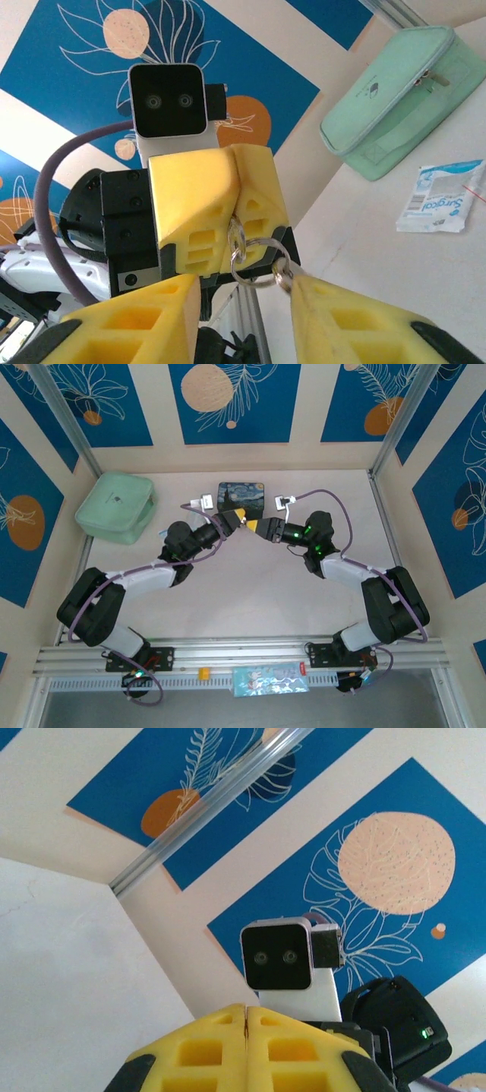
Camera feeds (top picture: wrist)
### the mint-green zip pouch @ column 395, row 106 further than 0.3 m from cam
Yep.

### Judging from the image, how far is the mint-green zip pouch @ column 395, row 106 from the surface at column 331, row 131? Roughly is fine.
~0.16 m.

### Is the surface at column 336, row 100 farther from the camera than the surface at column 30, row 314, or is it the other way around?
The surface at column 336, row 100.

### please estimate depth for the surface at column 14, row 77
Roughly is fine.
~0.65 m.

